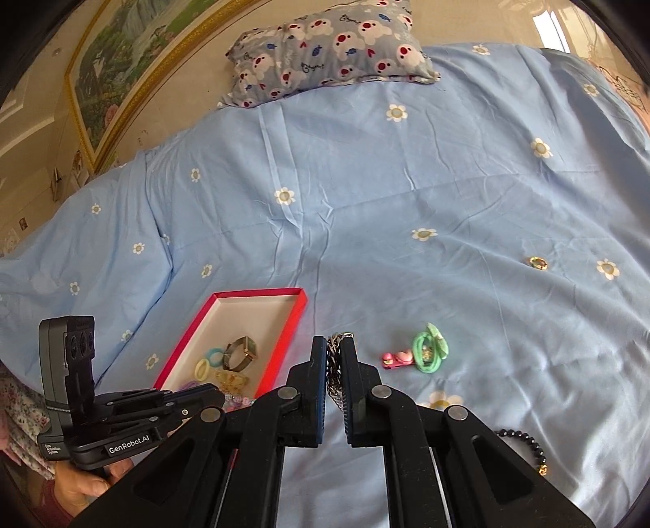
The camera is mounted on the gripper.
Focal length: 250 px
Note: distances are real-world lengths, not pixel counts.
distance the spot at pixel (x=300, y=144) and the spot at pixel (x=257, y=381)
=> 20.2 inches.
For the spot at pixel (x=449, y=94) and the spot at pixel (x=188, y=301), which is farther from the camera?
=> The spot at pixel (x=188, y=301).
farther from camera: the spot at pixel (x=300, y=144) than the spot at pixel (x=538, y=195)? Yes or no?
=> Yes.
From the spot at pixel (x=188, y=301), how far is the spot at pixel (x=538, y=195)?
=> 33.4 inches.
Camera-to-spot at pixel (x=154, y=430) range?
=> 4.4 inches.
